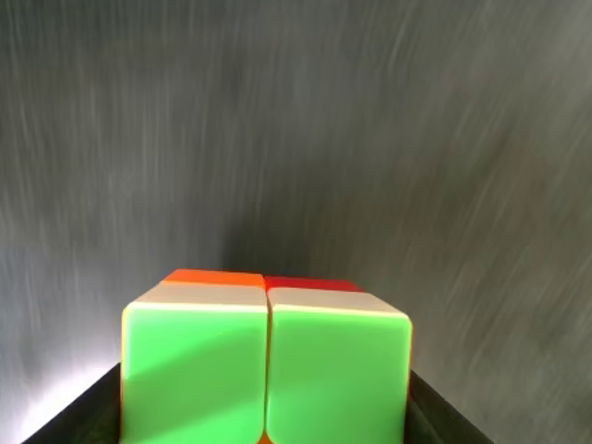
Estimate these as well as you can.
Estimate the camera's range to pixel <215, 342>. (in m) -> 0.082 meters.
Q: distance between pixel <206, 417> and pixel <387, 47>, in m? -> 0.140 meters.
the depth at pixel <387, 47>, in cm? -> 16.7 centimeters.
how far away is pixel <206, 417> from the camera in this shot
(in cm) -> 8.1 centimeters.
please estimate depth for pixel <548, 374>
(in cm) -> 16.0 centimeters.
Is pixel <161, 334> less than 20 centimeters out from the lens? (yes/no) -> Yes.
